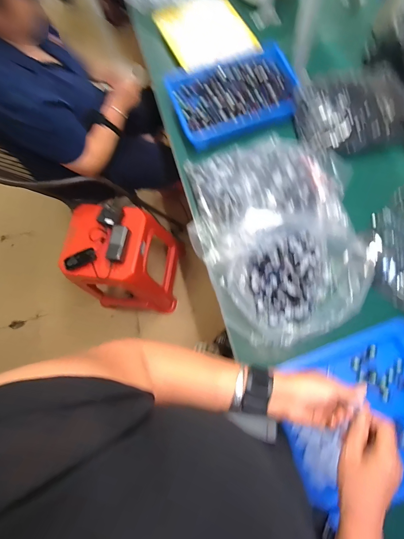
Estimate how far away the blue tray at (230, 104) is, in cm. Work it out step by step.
Edge pixels: (176, 116), (294, 73)
Real size: about 37.0 cm
Apparent size = sqrt((294 - 176)^2 + (116 - 73)^2) = 126 px
Focal length: about 280 px
Depth = focal length * real size / apparent size = 280 * 37.0 / 126 = 82.2 cm
